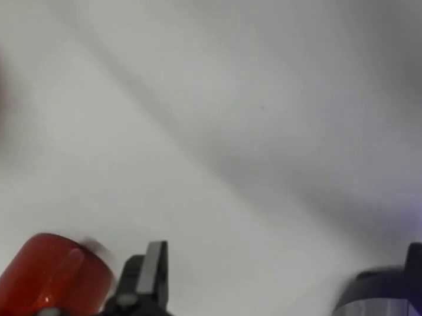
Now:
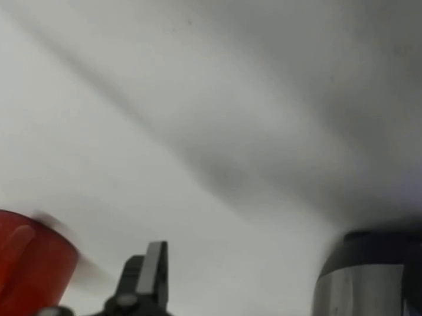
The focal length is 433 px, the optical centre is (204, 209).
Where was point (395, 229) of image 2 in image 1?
[400, 272]
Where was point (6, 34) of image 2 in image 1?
[112, 98]
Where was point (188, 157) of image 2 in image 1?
[237, 201]
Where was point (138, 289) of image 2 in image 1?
on the gripper
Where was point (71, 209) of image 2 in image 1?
[119, 237]
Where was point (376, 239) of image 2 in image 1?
[385, 279]
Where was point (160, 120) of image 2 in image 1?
[221, 171]
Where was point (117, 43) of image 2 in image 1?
[202, 114]
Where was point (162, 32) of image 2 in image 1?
[239, 110]
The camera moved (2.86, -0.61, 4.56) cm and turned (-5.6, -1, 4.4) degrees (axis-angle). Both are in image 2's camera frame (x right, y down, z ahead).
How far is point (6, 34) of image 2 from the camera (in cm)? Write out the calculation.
In image 1: (112, 98)
Lens distortion: small
Without the rotation = (112, 98) rotated by (5.6, 1, -4.4) degrees = (107, 60)
Shift in x = 107 - 6 = 101 px
Pixels from centre = 107 - 204 = -97 px
Depth = (focal length × move right - pixels from centre × move ahead) / shift = (433 × 2.86 - (-97) × 4.56) / 101 = (1238.38 - (-442.32)) / 101 = 1680.7 / 101 = 16.6 cm
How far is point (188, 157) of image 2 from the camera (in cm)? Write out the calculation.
In image 1: (237, 201)
Lens distortion: small
Without the rotation = (237, 201) rotated by (5.6, 1, -4.4) degrees = (243, 156)
Shift in x = 243 - 188 = 55 px
Pixels from centre = 243 - 204 = 39 px
Depth = (focal length × move right - pixels from centre × move ahead) / shift = (433 × 2.86 - 39 × 4.56) / 55 = (1238.38 - 177.84) / 55 = 1060.54 / 55 = 19.3 cm
